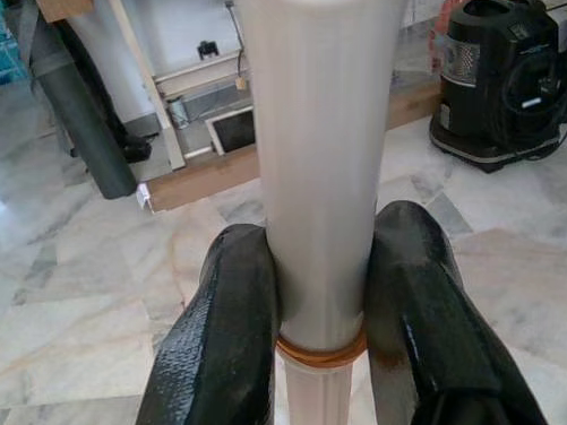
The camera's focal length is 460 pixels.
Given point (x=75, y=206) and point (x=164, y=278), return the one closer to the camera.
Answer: point (x=164, y=278)
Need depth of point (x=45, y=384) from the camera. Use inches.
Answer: 39.9
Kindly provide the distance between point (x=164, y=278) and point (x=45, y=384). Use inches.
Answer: 13.9
